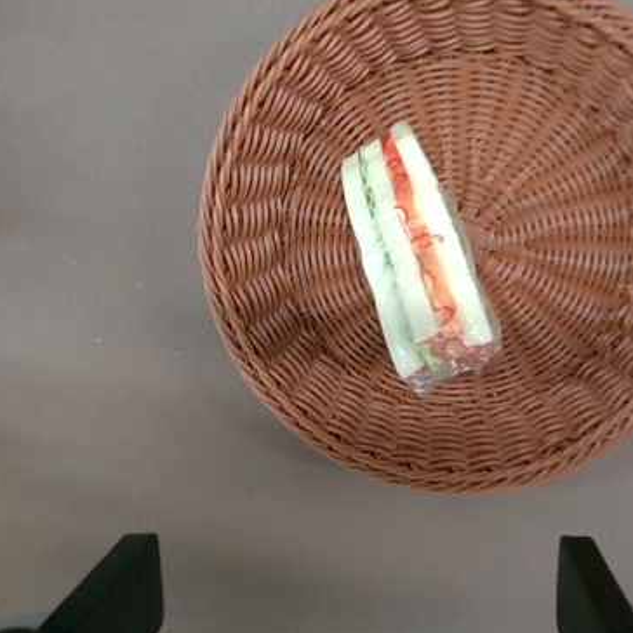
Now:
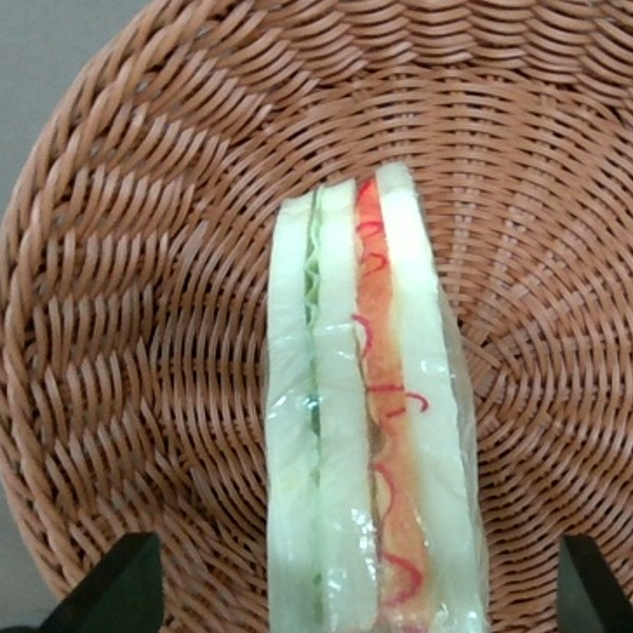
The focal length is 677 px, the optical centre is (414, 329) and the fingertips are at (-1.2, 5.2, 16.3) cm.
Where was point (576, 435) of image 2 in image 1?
[546, 258]
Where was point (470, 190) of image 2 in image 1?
[446, 127]
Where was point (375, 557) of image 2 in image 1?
[431, 310]
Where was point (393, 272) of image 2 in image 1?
[412, 179]
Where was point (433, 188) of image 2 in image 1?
[425, 131]
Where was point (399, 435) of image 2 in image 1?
[431, 254]
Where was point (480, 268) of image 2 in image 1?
[463, 171]
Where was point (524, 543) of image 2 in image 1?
[532, 333]
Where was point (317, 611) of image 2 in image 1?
[408, 337]
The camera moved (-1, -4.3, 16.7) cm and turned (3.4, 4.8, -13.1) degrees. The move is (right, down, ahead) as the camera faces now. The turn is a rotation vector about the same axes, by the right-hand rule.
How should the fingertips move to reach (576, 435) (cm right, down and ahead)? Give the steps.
In image 1: (546, 258)
Lens distortion: small
With the camera's turn undone = (546, 258) rotated by (-3.4, -4.8, 13.1) degrees = (496, 324)
Disparity in y = 324 - 435 = -111 px
Pixels from centre = 324 - 329 = -5 px
Depth = (focal length · move down - pixels from centre · move ahead) / disparity = (677 · (-4.3) - (-5) · 16.7) / (-111) = (-2911.1 - (-83.5)) / (-111) = -2827.6 / (-111) = 25.5 cm
Right of the camera = (x - centre x) · depth / focal length = (576 - 414) · 25.5 / 677 = 6.1 cm
Down from the camera = (y - centre y) · depth / focal length = (435 - 329) · 25.5 / 677 = 4.0 cm
From the fingertips = (right, down, depth) - fingertips = (6.1, 4.0, 25.5) - (-1.2, 5.2, 16.3) = (7.3, -1.2, 9.2) cm
Would closing now pinch that exact spot? no
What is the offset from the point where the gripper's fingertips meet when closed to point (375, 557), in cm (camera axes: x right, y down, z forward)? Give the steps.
In image 1: (431, 310)
Lens distortion: small
With the camera's turn undone = (431, 310) rotated by (-3.4, -4.8, 13.1) degrees = (374, 348)
Disparity in y = 348 - 557 = -209 px
Pixels from centre = 348 - 329 = 19 px
Depth = (focal length · move down - pixels from centre · move ahead) / disparity = (677 · (-4.3) - 19 · 16.7) / (-209) = (-2911.1 - 317.3) / (-209) = -3228.4 / (-209) = 15.4 cm
Right of the camera = (x - centre x) · depth / focal length = (375 - 414) · 15.4 / 677 = -0.9 cm
Down from the camera = (y - centre y) · depth / focal length = (557 - 329) · 15.4 / 677 = 5.2 cm
From the fingertips = (right, down, depth) - fingertips = (-0.9, 5.2, 15.4) - (-1.2, 5.2, 16.3) = (0.3, 0.0, -0.9) cm
Would closing now pinch that exact spot? yes
